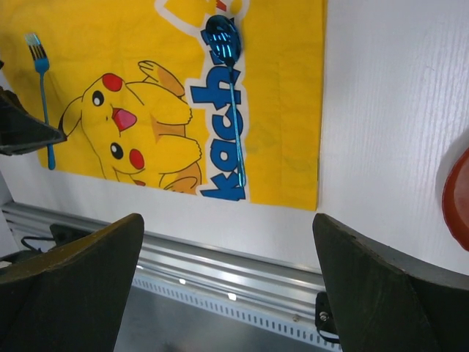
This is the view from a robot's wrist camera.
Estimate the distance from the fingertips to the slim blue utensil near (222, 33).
22.7 centimeters
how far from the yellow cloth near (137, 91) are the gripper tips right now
31.9 centimeters
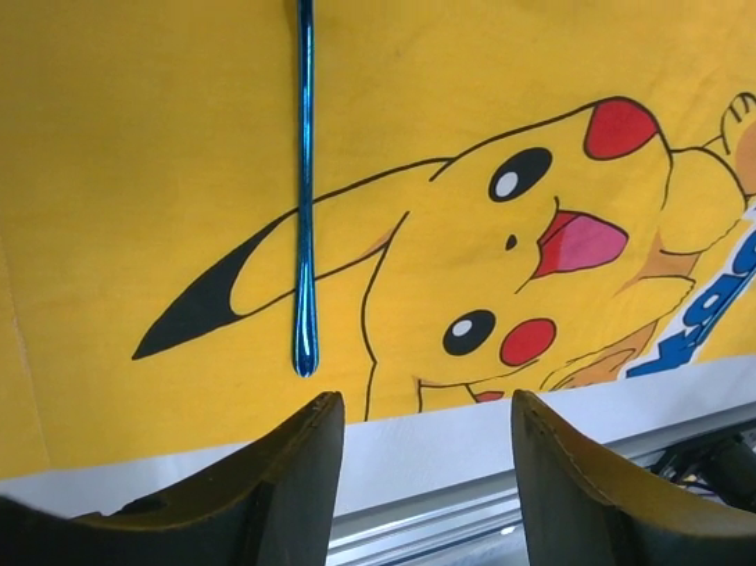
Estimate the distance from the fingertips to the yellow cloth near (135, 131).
10.8 centimeters
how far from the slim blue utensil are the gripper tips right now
9.5 centimeters
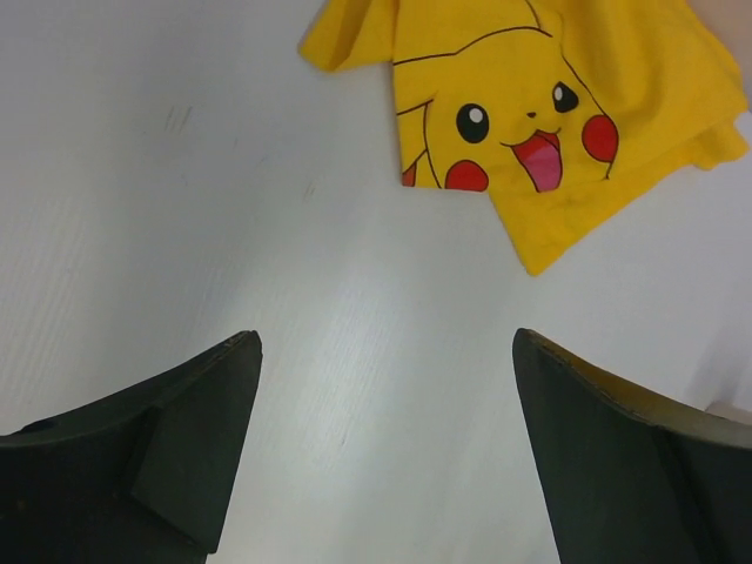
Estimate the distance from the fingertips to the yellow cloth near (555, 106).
29.5 centimeters
